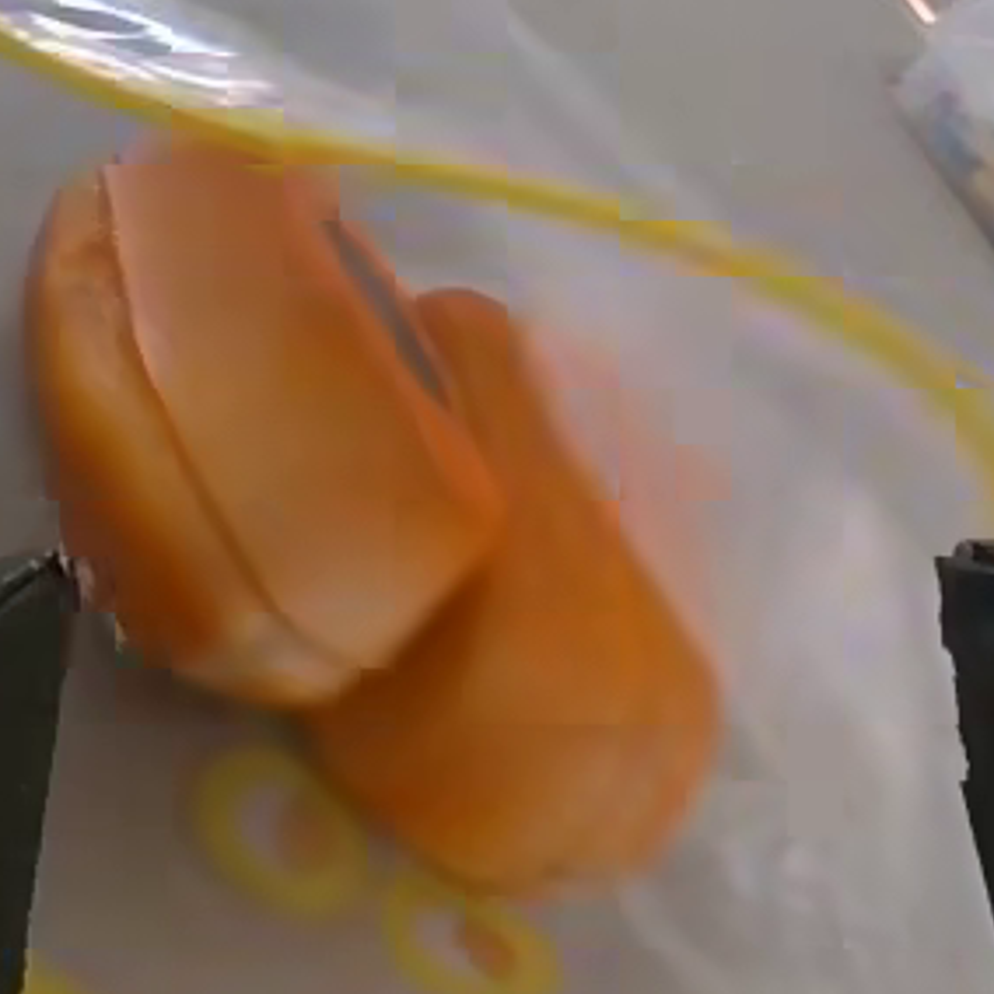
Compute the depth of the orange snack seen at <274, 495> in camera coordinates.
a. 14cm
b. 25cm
a
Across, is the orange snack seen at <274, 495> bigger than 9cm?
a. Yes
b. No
b
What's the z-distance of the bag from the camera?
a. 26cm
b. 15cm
b
